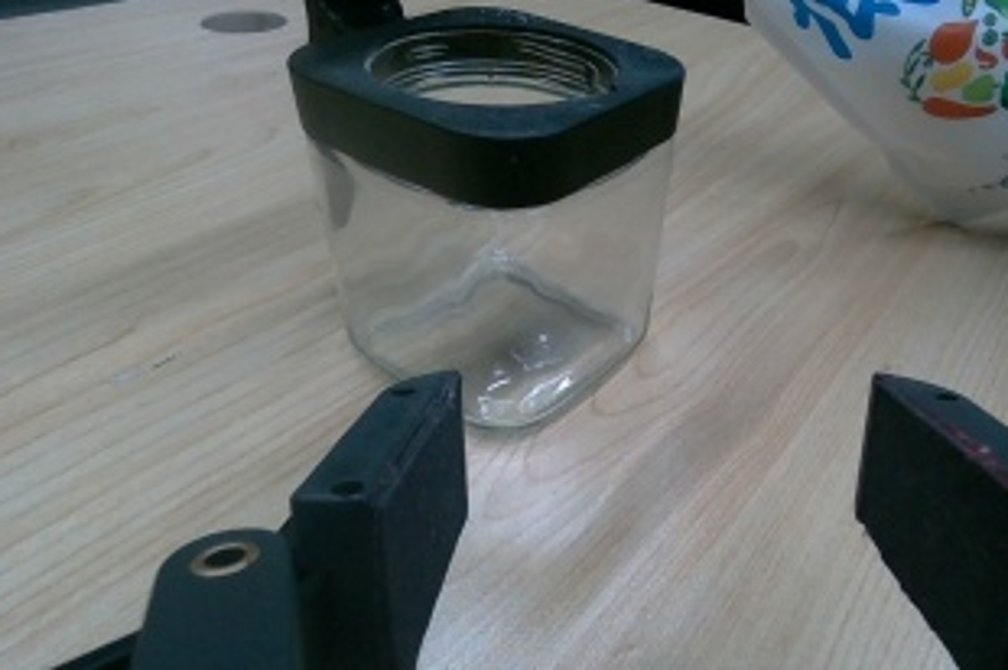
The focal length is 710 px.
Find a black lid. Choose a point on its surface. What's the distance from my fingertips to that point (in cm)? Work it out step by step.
Where the fingertips would meet: pixel (655, 431), depth ≈ 11.4 cm
Black lid: pixel (492, 154), depth ≈ 13.0 cm
Forward = object depth − fingertip depth = 13.0 − 11.4 = 1.6 cm
Right of the fingertips ≈ -2.9 cm
Down from the fingertips ≈ -5.0 cm
Total distance = √(forward² + right² + down²) = √(1.6² + (-2.9)² + (-5.0)²) = 6.0 cm
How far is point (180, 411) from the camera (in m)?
0.184
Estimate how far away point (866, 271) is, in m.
0.260
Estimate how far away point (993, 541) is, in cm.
7.2
